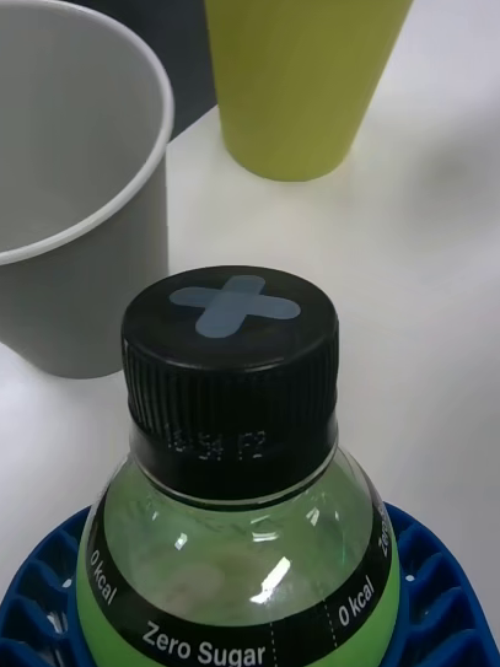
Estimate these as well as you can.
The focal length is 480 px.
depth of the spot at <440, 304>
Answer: Looks like 0.501 metres.
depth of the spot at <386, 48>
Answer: Looks like 0.437 metres.
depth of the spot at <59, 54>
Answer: Looks like 0.325 metres.
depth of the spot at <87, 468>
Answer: Looks like 0.399 metres.
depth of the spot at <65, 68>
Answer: Looks like 0.332 metres.
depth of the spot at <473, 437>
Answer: Looks like 0.441 metres.
